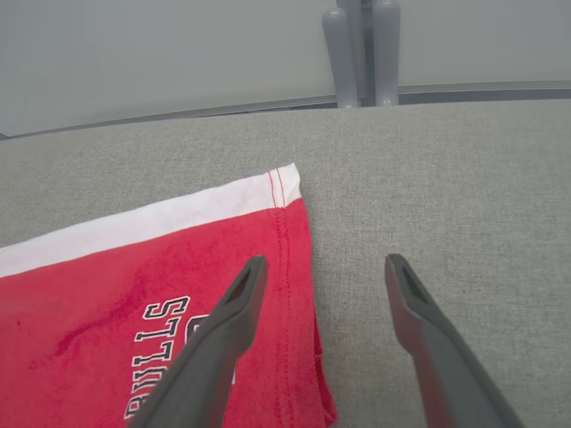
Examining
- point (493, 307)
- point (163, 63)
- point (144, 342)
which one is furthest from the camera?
point (163, 63)

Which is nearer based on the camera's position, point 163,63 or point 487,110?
point 487,110

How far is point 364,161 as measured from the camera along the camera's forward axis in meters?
0.171

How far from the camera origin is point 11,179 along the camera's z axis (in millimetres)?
282

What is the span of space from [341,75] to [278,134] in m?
0.393

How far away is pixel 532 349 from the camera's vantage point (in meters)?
0.102

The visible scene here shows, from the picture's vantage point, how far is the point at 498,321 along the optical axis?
0.111m

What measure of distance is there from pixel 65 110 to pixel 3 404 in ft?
2.823

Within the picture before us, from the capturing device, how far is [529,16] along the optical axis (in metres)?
0.381

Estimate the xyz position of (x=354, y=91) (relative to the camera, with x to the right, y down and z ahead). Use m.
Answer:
(0.129, -0.228, 0.553)

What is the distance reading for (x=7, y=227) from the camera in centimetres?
24.5

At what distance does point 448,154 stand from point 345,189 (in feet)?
0.197

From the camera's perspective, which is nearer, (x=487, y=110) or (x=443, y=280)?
(x=443, y=280)

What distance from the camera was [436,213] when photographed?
14.1cm

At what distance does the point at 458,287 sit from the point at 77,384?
0.603 ft

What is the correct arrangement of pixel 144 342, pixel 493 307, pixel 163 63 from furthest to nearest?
pixel 163 63
pixel 144 342
pixel 493 307

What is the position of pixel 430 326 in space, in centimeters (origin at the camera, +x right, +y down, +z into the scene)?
(3.7, 2.9, 6.9)

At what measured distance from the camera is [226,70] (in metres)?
0.590

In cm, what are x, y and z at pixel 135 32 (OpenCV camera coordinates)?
(-25.7, -31.4, 55.6)

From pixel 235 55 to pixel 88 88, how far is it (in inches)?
15.21

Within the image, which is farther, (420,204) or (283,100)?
(283,100)

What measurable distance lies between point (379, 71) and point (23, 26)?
653 millimetres

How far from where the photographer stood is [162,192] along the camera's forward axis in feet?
0.675
